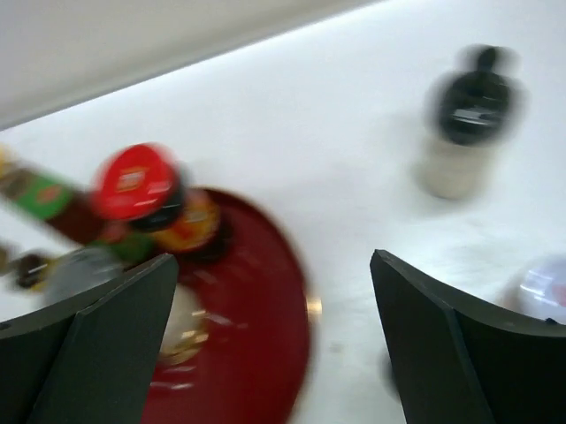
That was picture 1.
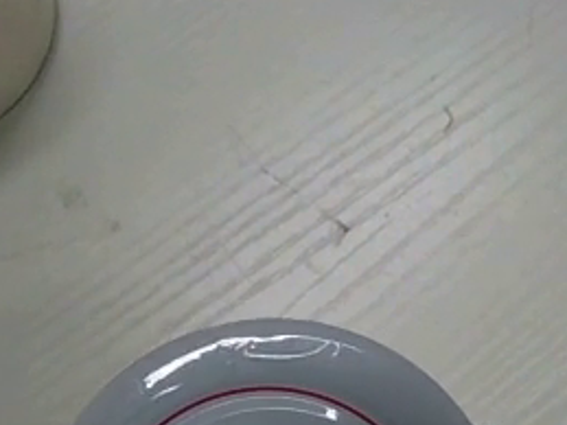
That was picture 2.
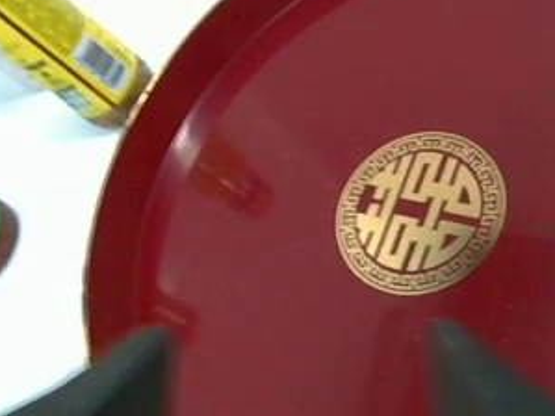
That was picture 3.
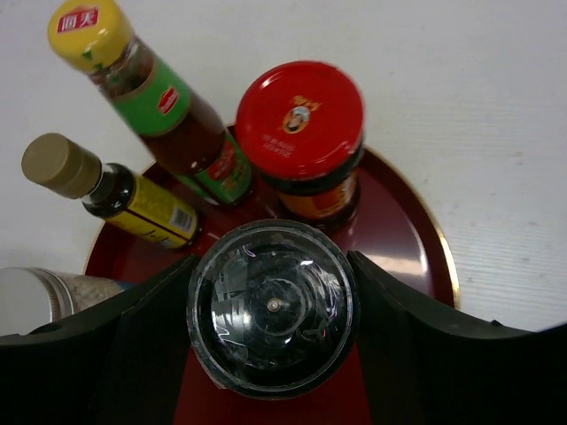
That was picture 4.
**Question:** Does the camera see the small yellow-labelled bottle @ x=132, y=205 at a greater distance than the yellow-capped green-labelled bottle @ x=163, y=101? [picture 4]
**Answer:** yes

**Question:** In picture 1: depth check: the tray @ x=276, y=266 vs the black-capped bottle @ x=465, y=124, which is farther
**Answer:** The tray.

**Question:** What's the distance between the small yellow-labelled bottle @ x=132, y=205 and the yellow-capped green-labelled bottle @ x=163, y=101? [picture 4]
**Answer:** Roughly 0.075m.

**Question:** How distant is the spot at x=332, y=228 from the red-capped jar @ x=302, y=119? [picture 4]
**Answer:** It comes to 0.124m.

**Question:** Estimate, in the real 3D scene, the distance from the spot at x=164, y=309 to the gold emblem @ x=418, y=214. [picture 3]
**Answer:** It's about 0.125m.

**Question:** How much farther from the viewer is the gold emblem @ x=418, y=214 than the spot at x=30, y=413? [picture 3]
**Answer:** It's 0.192m deeper.

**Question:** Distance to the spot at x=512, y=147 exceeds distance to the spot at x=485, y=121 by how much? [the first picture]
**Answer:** Roughly 0.099m.

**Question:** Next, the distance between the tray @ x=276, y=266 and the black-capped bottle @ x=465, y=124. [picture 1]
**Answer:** Roughly 0.209m.

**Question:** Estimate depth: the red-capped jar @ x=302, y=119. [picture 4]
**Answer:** Its depth is about 0.172m.

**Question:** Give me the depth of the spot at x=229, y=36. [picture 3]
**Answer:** 0.371m or so.

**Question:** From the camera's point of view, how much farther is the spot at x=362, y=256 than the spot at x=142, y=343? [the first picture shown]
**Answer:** The spot at x=362, y=256 is farther by 0.223m.

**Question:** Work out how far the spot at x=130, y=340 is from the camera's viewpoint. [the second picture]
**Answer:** The camera is 0.206m from the spot at x=130, y=340.

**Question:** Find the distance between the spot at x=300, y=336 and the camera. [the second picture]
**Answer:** 0.107m, roughly.

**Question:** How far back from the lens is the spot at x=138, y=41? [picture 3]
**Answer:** I'd say 0.427m.

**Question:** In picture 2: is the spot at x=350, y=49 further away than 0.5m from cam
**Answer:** no

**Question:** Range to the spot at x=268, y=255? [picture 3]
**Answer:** About 0.319m.

